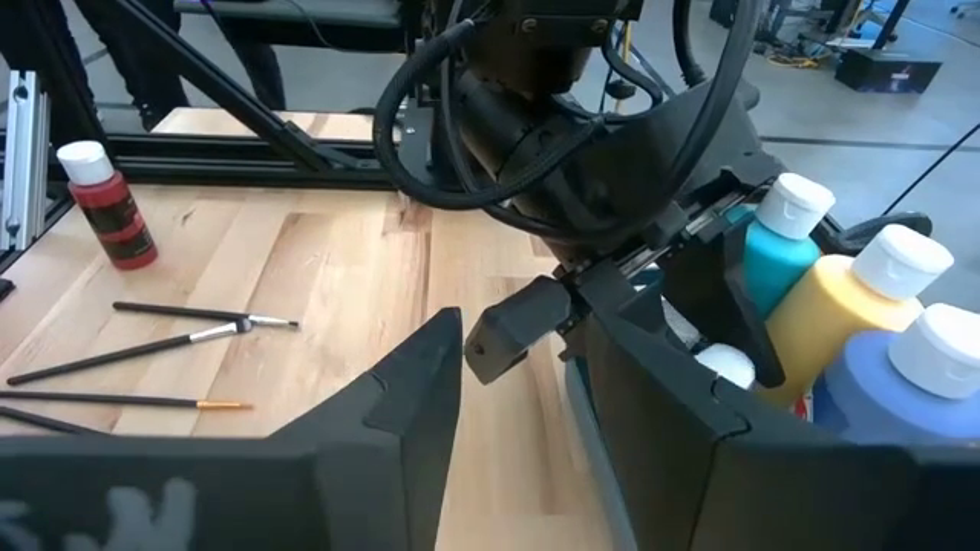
end effector advance needed to reach the white cap located at (904,260): 0.093 metres.
end effector lateral offset to the white cap located at (904,260): Right by 0.159 metres.
